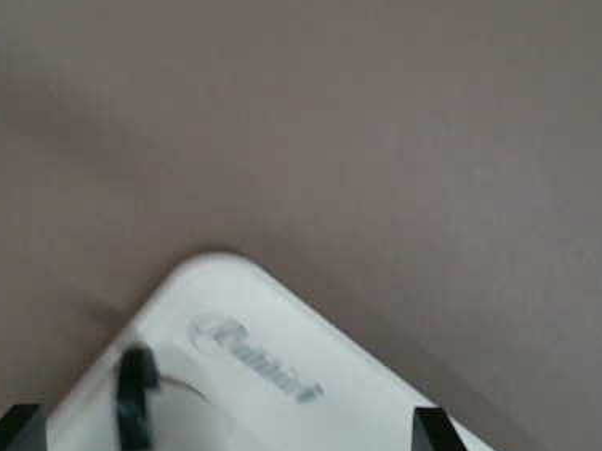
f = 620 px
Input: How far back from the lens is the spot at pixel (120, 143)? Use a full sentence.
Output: Measured from the camera, the spot at pixel (120, 143) is 324 millimetres away.
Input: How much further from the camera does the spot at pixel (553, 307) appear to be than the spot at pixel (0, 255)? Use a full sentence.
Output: The depth of the spot at pixel (553, 307) minus the depth of the spot at pixel (0, 255) comes out to 63 millimetres.
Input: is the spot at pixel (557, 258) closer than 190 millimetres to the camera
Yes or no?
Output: no
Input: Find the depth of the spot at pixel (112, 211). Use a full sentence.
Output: The camera is separated from the spot at pixel (112, 211) by 332 millimetres.
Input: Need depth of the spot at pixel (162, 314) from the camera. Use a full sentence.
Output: From the look of it, the spot at pixel (162, 314) is 347 millimetres from the camera.
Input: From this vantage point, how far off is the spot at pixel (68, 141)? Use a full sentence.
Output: The distance from the camera to the spot at pixel (68, 141) comes out to 319 millimetres.
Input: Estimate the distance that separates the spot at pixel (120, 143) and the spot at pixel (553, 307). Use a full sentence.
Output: The distance of the spot at pixel (120, 143) from the spot at pixel (553, 307) is about 276 millimetres.
